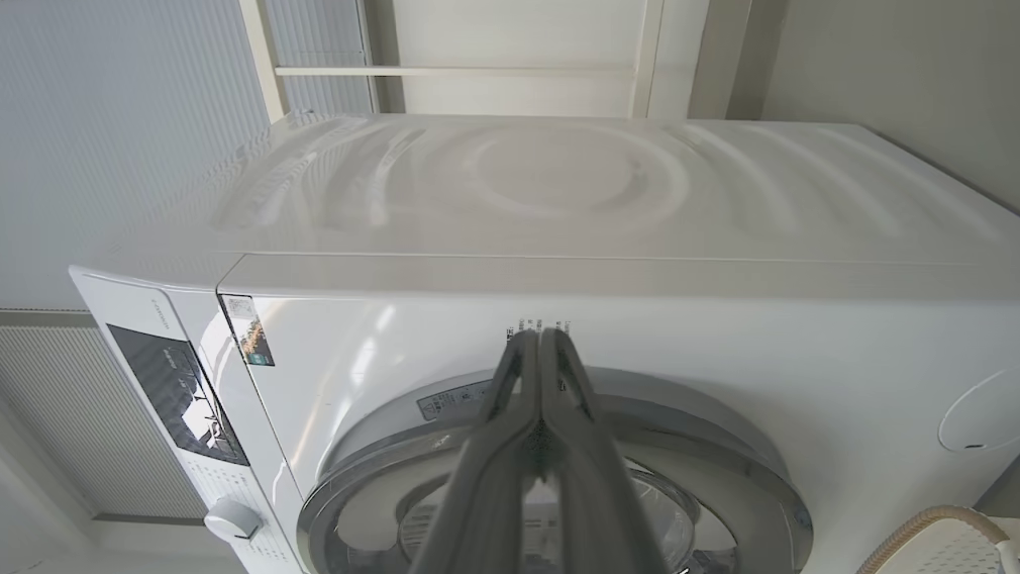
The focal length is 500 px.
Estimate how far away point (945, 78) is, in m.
0.55
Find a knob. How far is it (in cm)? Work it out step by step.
Position in the image: (232, 518)
Endpoints: (212, 507), (253, 535)
Size in pixels = sqrt((253 - 212)^2 + (535 - 507)^2) = 50 px
True size ≈ 4.7 cm
Depth = focal length * true size / size in pixels = 500 * 4.7 / 50 = 47.0 cm
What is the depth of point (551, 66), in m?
1.05
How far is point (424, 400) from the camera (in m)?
0.35
